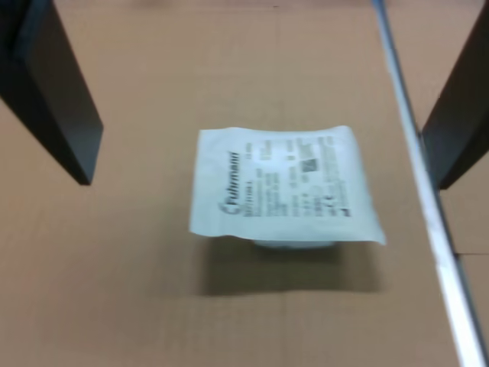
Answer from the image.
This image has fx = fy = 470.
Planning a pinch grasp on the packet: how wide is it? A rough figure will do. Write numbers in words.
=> nine centimetres
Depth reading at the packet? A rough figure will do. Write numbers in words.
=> twenty-three centimetres
